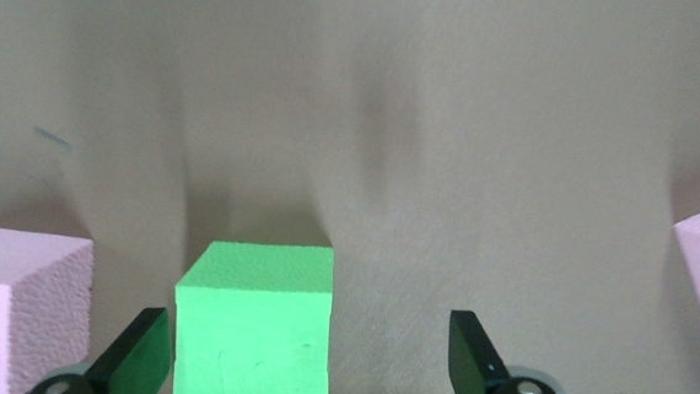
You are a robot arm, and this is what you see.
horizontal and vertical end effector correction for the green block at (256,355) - 1.9 centimeters left, 0.8 centimeters down
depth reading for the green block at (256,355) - 16.8 centimeters
